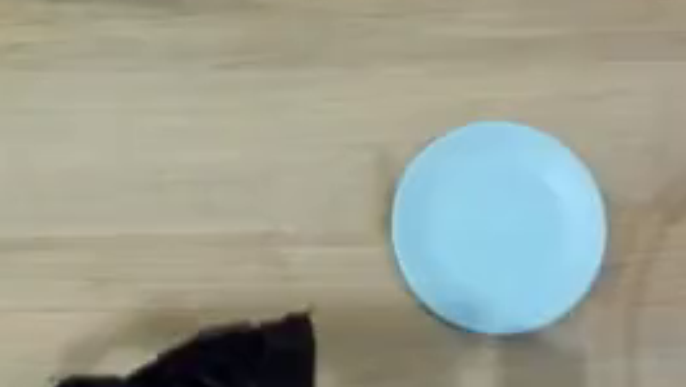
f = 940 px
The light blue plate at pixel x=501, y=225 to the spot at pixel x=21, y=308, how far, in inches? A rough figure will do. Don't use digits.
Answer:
Ten inches
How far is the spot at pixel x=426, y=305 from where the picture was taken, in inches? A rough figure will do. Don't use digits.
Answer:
Twenty inches
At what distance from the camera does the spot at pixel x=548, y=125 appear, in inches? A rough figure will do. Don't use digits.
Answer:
Twenty-one inches
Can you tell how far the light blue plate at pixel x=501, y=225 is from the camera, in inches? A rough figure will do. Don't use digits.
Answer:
Twenty inches
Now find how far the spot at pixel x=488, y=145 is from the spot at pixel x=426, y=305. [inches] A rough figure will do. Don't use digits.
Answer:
Four inches
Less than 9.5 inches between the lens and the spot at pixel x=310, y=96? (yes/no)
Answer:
No
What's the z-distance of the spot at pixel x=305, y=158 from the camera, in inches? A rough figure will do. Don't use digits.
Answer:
Twenty inches
